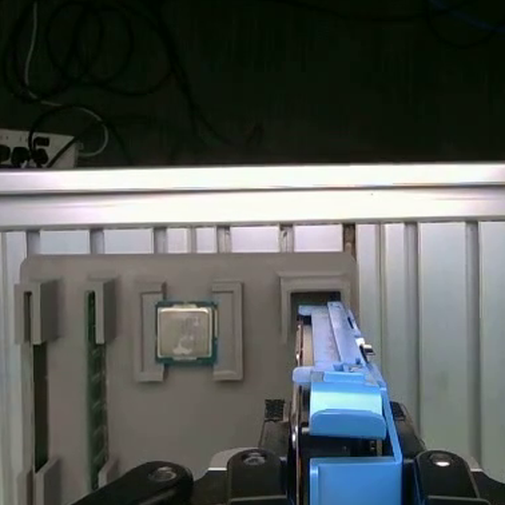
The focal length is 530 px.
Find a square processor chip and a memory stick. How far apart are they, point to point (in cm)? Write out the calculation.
Square processor chip: at (185, 333), depth ≈ 31.3 cm
Memory stick: at (95, 385), depth ≈ 31.0 cm
Offset in the image plane ≈ 6.1 cm
Depth offset = 31.3 − 31.0 = 0.3 cm
Straight-line distance = √(offset in the image plane² + depth offset²) = √(6.1² + 0.3²) = 6.1 cm
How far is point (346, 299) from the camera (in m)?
0.30
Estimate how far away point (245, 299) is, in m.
0.32
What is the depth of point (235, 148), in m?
1.17
